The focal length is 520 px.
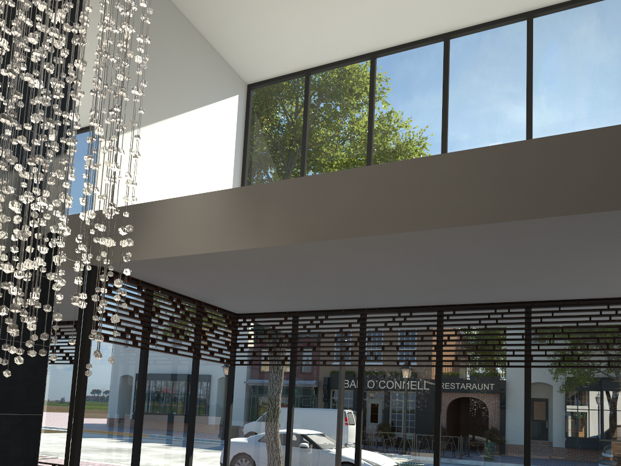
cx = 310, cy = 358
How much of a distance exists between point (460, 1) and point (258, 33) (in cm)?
225

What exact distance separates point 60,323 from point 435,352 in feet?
11.9

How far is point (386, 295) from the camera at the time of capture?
5.20m

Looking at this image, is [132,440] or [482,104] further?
[482,104]

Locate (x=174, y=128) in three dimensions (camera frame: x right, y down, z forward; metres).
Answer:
(-1.48, -2.49, 5.68)

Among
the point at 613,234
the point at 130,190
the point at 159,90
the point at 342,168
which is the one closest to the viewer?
the point at 613,234

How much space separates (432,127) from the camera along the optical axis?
231 inches

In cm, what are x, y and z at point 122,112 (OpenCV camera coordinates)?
(-180, -235, 501)

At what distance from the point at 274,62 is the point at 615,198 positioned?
5073mm

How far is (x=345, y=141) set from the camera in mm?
6320

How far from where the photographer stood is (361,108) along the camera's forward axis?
20.6 feet

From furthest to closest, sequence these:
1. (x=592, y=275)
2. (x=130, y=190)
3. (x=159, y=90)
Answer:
(x=159, y=90) → (x=130, y=190) → (x=592, y=275)

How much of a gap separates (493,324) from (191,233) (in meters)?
3.08

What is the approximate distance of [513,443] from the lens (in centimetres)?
514

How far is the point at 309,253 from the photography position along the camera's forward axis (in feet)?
13.0

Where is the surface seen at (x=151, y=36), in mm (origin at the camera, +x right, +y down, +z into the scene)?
(-1627, -3303, 5366)

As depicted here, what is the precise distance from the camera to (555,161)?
10.1 ft

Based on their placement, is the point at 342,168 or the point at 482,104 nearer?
the point at 482,104

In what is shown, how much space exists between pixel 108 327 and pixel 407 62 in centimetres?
455

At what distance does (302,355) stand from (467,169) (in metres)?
3.26

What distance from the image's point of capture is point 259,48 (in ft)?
20.7

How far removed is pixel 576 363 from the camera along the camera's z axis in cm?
499

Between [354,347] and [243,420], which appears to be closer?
[354,347]
